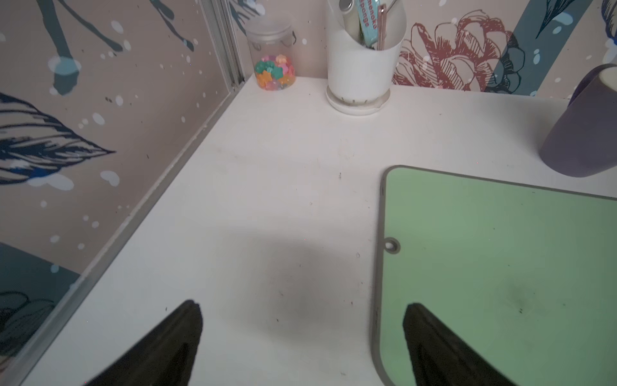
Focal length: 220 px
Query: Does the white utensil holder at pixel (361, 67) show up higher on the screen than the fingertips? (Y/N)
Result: Y.
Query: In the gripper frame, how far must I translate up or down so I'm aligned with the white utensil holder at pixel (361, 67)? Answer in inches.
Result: 3.7 up
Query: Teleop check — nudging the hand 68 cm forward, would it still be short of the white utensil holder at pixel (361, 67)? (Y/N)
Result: N.
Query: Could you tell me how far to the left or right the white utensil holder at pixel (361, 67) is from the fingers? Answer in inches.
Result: 3.3 right
